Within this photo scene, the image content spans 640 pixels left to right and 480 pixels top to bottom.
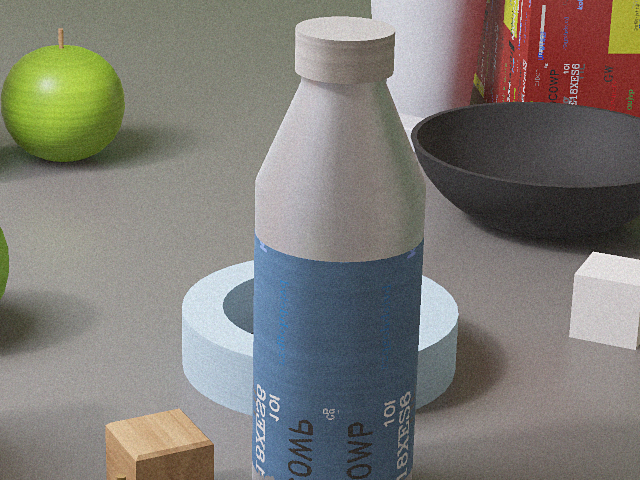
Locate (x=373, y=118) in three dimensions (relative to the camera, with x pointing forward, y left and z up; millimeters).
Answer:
(500, -16, 36)

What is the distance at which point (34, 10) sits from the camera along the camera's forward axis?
1193 mm

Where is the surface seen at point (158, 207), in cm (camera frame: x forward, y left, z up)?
(82.1, 7.9, 1.6)

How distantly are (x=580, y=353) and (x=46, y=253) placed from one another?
248mm

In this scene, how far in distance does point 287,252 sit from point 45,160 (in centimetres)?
40.2

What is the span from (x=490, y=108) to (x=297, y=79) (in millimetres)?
208

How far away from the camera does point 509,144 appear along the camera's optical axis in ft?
2.831

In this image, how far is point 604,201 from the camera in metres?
0.753

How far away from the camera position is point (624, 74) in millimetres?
892

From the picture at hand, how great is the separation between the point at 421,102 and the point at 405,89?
12mm

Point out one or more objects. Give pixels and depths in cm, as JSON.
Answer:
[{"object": "bottle", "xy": [338, 268], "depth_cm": 50.3}]

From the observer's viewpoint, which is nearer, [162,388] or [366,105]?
[366,105]

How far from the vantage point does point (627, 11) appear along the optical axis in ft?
2.887

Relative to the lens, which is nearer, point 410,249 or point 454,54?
point 410,249

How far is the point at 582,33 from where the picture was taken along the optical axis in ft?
2.894

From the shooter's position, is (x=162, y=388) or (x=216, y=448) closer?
(x=216, y=448)

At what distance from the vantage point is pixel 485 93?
100.3 cm

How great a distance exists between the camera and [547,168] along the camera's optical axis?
0.859 meters
